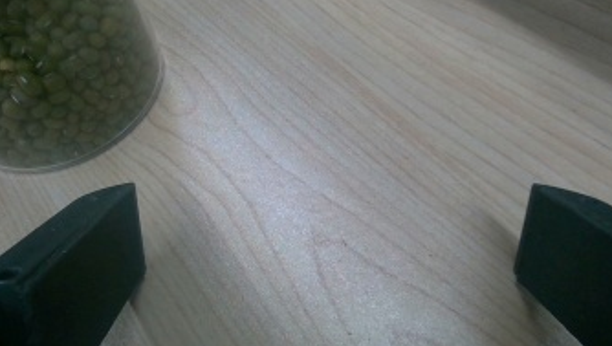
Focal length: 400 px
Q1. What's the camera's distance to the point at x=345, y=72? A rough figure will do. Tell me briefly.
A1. From where the picture was taken, the point at x=345, y=72 is about 5 inches away.

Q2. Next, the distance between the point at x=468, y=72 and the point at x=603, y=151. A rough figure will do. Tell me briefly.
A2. As the crow flies, the point at x=468, y=72 to the point at x=603, y=151 is 2 inches.

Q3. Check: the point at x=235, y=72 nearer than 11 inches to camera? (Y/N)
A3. Y

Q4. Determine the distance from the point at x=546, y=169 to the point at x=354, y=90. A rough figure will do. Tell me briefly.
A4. distance from the point at x=546, y=169 to the point at x=354, y=90 is roughly 2 inches

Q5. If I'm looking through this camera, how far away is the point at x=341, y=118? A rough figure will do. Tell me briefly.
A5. Along the camera's viewing axis, the point at x=341, y=118 is 5 inches out.

